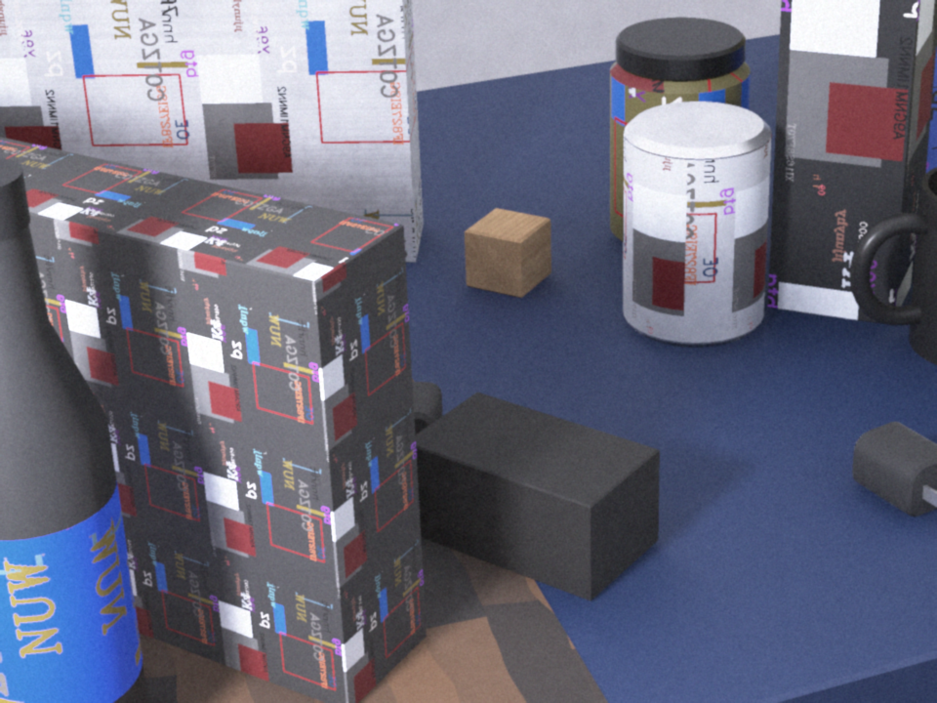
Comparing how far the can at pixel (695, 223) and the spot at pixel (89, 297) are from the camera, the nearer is the spot at pixel (89, 297).
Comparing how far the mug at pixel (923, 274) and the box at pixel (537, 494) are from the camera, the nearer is the box.
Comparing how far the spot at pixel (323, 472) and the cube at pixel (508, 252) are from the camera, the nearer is the spot at pixel (323, 472).
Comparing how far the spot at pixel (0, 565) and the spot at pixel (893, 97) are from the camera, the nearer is the spot at pixel (0, 565).
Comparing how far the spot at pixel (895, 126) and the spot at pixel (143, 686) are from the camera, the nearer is the spot at pixel (143, 686).
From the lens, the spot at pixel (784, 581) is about 768 mm away.
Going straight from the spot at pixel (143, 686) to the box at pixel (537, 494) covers 179 mm.
